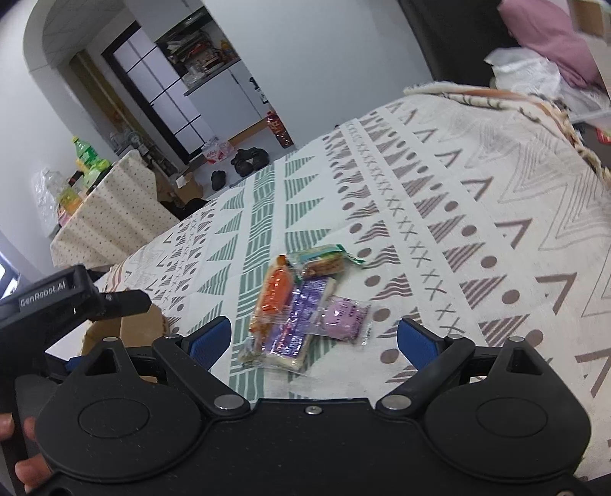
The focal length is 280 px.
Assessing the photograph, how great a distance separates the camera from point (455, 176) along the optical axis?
0.326m

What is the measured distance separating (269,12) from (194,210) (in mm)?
1227

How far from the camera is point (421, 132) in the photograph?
1.381ft

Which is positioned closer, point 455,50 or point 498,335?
point 498,335

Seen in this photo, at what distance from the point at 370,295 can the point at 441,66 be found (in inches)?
21.05

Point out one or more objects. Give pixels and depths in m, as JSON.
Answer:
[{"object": "orange packet", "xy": [273, 305], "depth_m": 0.278}, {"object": "purple bar", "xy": [302, 324], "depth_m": 0.271}, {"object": "pink packet", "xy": [344, 317], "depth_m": 0.253}]

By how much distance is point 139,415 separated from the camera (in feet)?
0.147

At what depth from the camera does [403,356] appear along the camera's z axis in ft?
0.735

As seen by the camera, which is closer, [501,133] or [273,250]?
[501,133]

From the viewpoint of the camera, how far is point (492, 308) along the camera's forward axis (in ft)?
0.674

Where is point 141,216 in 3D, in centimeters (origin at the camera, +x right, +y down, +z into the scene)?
(-64.2, -13.2, 92.2)

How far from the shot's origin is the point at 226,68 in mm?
2102

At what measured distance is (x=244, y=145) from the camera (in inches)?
95.18

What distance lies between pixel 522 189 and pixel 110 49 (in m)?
3.765

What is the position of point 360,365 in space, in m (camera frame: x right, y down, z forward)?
(0.042, 0.102, 0.238)

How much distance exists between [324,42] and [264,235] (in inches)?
48.78

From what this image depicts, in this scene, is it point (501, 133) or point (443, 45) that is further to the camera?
point (443, 45)

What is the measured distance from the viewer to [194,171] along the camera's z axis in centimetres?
265.3
